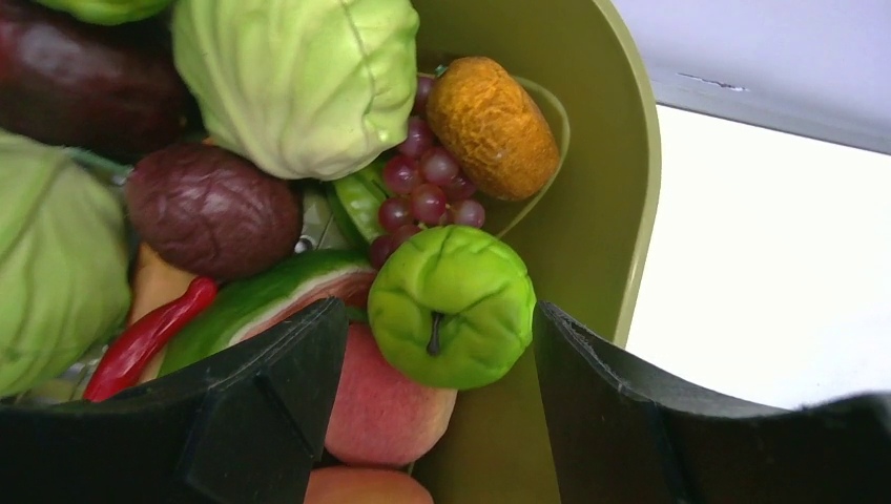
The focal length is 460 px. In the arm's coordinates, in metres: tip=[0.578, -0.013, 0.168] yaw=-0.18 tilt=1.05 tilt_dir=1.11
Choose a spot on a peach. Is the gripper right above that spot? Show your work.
Peach: pixel (391, 414)
Where the gripper would land: (416, 307)
Error right in the picture ≈ 0.000 m
Error up in the picture ≈ -0.045 m
Picture right, in the arm's axes = (cos(yaw), sin(yaw)) = (cos(-0.18), sin(-0.18)) = (0.984, -0.179)
Picture up, in the arm's axes = (-sin(yaw), cos(yaw)) = (0.179, 0.984)
Move = error right · picture right + error up · picture up = 0.000 · (0.984, -0.179) + (-0.045) · (0.179, 0.984) = (-0.008, -0.044) m
Goal = tip + move = (0.578, -0.013) + (-0.008, -0.044) = (0.570, -0.057) m
Distance to move = √((-0.008)² + (-0.044)²) = 0.045 m
Lined up (within 0.02 m)? 0.045 ≥ 0.02, so no
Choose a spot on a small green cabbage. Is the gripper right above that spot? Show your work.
Small green cabbage: pixel (298, 67)
Where the gripper would land: (416, 307)
Error right in the picture ≈ -0.045 m
Error up in the picture ≈ 0.078 m
Picture right, in the arm's axes = (cos(yaw), sin(yaw)) = (cos(-0.18), sin(-0.18)) = (0.984, -0.179)
Picture up, in the arm's axes = (-sin(yaw), cos(yaw)) = (0.179, 0.984)
Move = error right · picture right + error up · picture up = -0.045 · (0.984, -0.179) + 0.078 · (0.179, 0.984) = (-0.030, 0.085) m
Goal = tip + move = (0.578, -0.013) + (-0.030, 0.085) = (0.548, 0.072) m
Distance to move = √((-0.030)² + 0.085²) = 0.090 m
Lined up (within 0.02 m)? 0.090 ≥ 0.02, so no
